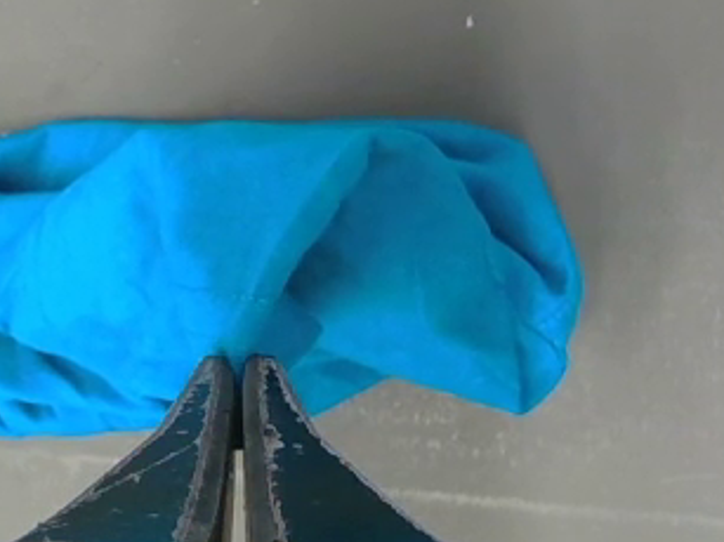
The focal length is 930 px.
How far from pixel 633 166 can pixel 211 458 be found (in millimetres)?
196

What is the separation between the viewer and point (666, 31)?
0.842ft

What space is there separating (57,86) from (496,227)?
6.66 inches

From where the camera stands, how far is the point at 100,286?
0.220 metres

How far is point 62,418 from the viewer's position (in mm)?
301

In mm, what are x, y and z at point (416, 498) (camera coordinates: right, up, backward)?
(16, -72, -298)

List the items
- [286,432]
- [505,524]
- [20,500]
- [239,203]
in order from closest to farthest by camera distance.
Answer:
[286,432] < [239,203] < [505,524] < [20,500]

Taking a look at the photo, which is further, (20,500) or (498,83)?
(20,500)

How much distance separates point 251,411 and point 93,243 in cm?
11.0

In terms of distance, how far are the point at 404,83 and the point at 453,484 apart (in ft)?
0.409

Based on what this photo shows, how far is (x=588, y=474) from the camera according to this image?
282 millimetres

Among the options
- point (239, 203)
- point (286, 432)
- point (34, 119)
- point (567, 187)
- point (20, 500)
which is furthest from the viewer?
point (20, 500)

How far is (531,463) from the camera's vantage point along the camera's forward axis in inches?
11.26

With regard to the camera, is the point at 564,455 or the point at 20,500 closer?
the point at 564,455

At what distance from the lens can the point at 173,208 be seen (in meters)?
0.186

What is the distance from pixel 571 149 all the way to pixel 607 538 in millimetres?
115

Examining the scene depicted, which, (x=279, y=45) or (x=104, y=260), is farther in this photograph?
(x=279, y=45)

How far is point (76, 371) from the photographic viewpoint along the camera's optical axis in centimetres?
28.3

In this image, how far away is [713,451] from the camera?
0.271m

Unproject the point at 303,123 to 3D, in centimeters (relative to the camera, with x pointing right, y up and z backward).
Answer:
(-1.8, 4.5, -28.1)

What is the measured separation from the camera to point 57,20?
1.009ft

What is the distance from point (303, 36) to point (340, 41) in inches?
0.49

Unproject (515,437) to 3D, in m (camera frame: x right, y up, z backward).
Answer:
(0.045, -0.050, -0.286)
